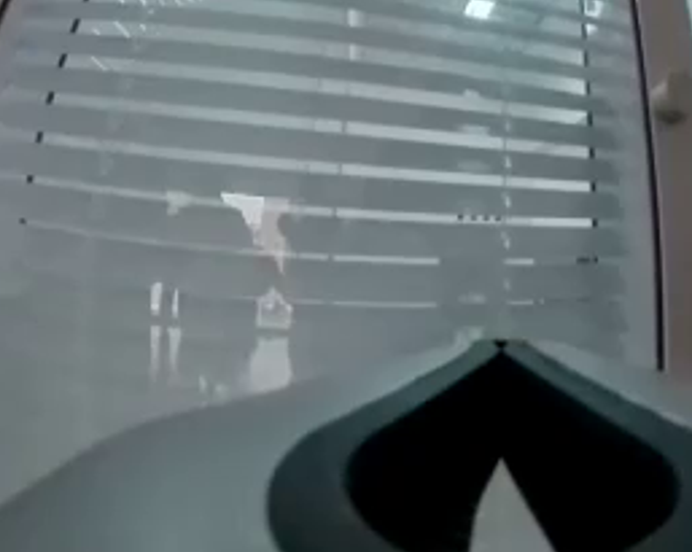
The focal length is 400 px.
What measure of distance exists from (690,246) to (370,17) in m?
0.235

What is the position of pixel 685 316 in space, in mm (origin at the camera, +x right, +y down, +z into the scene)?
(183, 37, 183)

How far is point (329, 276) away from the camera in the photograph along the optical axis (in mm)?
193

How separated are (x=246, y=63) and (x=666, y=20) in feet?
0.894

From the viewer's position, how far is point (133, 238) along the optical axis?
0.221 meters

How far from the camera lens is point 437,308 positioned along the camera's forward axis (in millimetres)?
191

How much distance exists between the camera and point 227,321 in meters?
0.214

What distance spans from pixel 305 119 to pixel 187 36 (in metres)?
0.089

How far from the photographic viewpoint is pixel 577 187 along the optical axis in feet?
0.638

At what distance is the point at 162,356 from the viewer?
226mm

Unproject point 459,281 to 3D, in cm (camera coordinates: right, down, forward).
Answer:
(5.1, 0.4, 19.0)

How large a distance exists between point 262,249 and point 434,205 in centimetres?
8.1

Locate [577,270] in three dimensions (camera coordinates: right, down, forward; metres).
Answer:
(0.112, 0.003, 0.183)

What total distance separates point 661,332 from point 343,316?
0.170m

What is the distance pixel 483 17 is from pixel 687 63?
0.145 metres

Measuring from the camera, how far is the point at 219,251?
20.9cm

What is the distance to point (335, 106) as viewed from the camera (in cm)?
20.6

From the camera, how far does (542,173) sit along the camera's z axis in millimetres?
196
